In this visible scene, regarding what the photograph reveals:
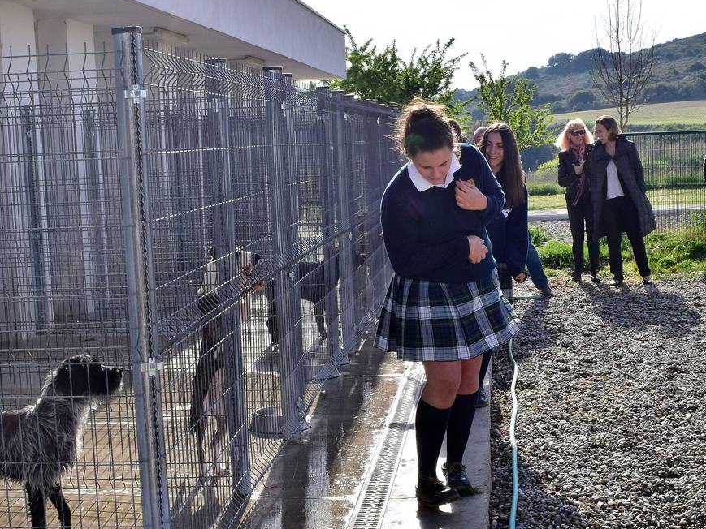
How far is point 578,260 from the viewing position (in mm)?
13222

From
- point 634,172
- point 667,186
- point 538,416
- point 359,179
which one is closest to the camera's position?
point 538,416

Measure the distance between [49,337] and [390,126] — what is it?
872 centimetres

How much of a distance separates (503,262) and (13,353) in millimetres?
6305

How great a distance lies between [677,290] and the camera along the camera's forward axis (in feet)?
40.6

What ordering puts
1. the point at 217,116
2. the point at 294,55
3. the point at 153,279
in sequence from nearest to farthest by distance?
the point at 153,279
the point at 217,116
the point at 294,55

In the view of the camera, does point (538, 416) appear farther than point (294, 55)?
No

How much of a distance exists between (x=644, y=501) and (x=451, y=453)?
990 millimetres

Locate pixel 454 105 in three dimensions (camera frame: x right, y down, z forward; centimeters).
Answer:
(272, -427, 3021)

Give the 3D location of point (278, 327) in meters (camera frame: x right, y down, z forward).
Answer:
(-0.42, 0.36, 6.42)

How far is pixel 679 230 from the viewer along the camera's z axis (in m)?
17.0

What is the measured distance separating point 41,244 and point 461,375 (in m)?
1.99

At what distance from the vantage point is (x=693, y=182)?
18.0m

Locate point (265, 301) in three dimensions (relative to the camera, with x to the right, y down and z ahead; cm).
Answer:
(-47, 20, 606)

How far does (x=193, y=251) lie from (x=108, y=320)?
52 centimetres

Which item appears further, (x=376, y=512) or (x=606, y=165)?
(x=606, y=165)

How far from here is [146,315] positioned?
386 cm

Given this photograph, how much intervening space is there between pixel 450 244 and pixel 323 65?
68.1 ft

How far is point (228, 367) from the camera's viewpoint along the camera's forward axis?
508 cm

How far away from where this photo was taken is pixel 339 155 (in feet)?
28.4

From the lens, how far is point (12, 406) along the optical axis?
191 inches

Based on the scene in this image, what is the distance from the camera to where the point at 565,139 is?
12609mm

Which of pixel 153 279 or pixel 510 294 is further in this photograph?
pixel 510 294
